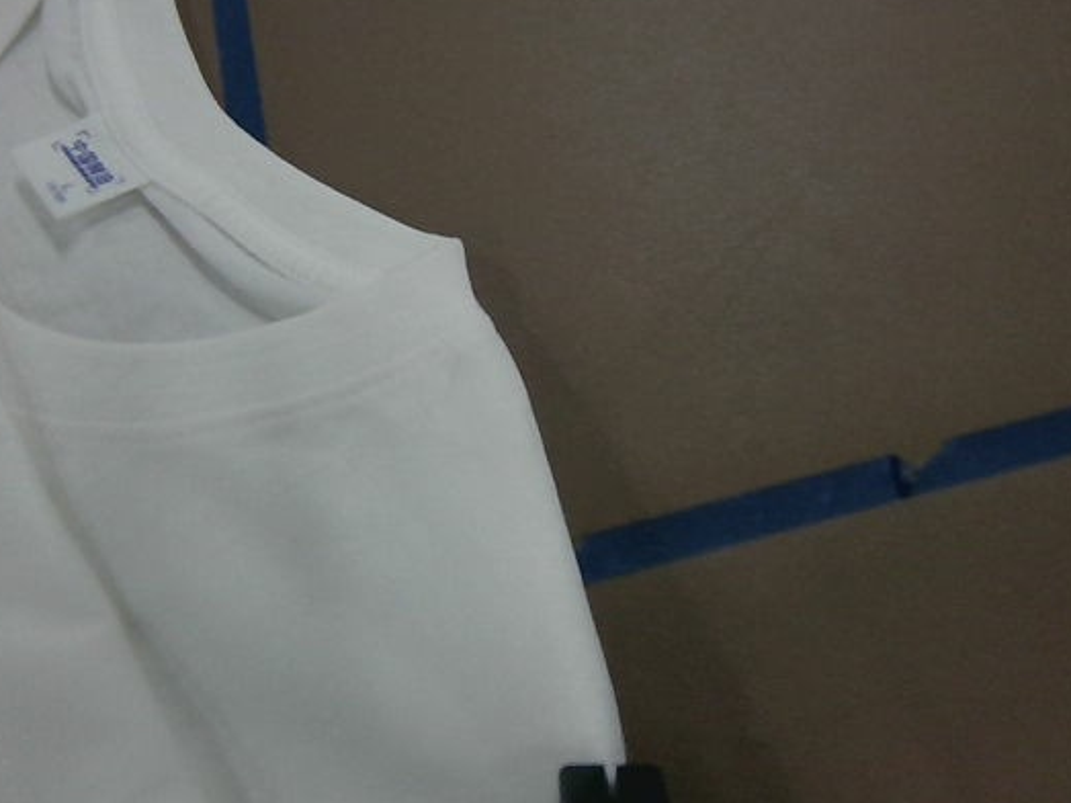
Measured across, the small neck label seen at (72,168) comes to 25 millimeters.
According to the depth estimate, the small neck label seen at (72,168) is 249 millimeters from the camera.
